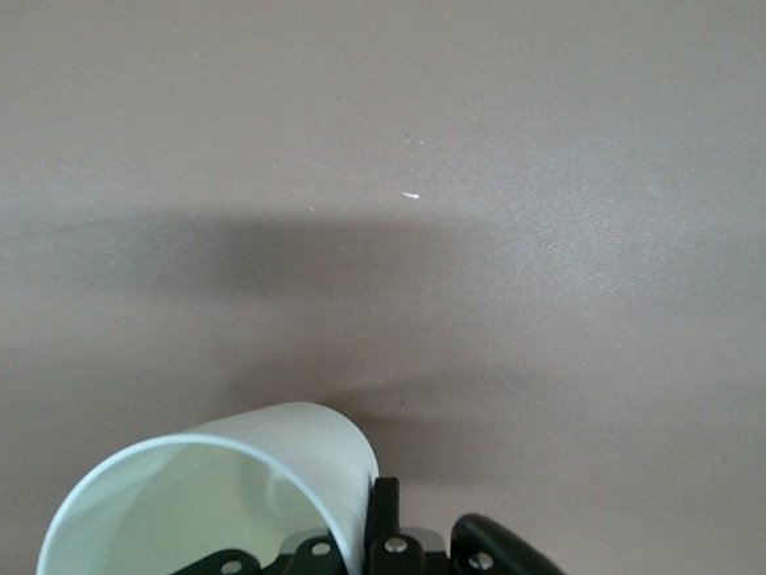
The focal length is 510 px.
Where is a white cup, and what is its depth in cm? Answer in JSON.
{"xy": [257, 478], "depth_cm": 19.7}
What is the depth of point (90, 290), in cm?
20.7
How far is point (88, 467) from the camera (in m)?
0.217
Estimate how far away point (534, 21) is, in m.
0.187
